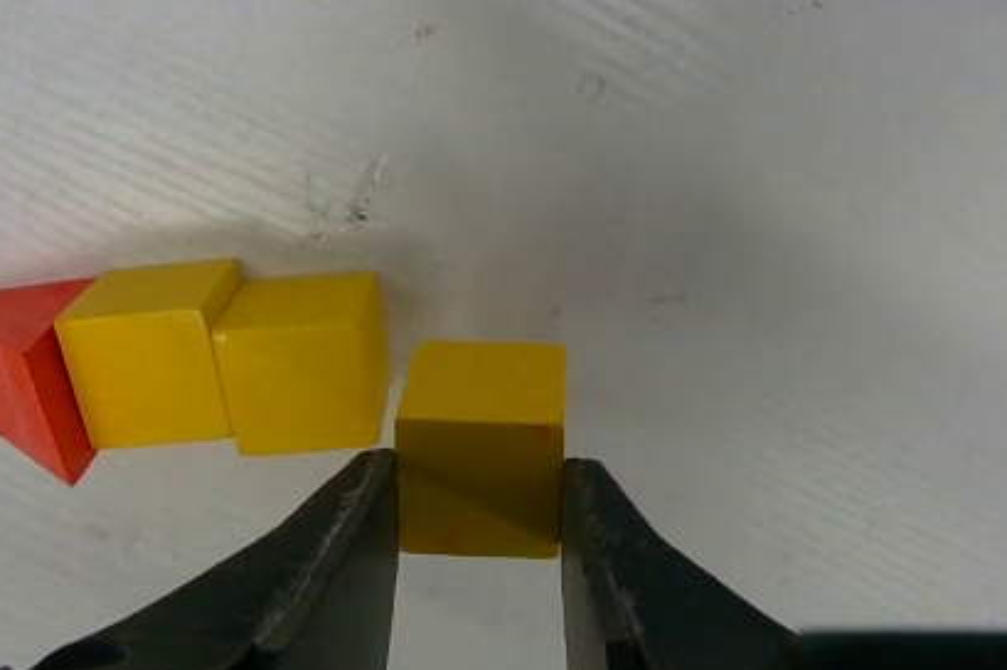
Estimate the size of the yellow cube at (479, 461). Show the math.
True size ≈ 3.3 cm
Edge pixels: (476, 555), (483, 344)
Size in pixels = sqrt((483 - 476)^2 + (555 - 344)^2) = 211 px
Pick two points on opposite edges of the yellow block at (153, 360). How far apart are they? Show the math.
True size ≈ 3.2 cm
Edge pixels: (145, 266), (161, 443)
Size in pixels = sqrt((161 - 145)^2 + (443 - 266)^2) = 178 px
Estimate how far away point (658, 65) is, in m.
0.17
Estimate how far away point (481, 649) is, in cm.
22.0
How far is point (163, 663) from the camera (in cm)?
7.0
